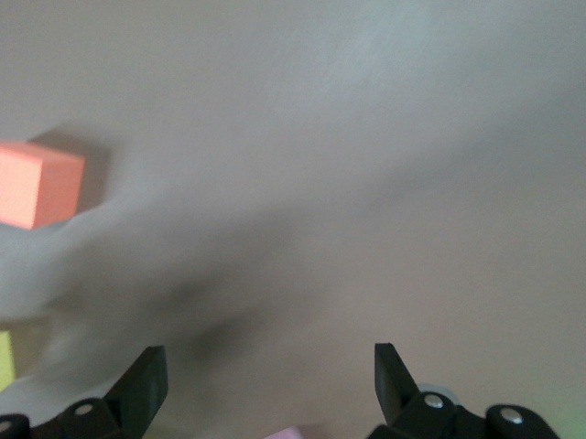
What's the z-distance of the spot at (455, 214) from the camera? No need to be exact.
37 cm
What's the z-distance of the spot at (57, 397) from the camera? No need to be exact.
40 cm
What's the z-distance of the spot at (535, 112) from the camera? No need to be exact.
35 cm
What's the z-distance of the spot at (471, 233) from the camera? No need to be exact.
37 cm
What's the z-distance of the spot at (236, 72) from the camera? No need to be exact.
33 cm
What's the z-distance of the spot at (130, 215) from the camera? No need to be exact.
36 cm
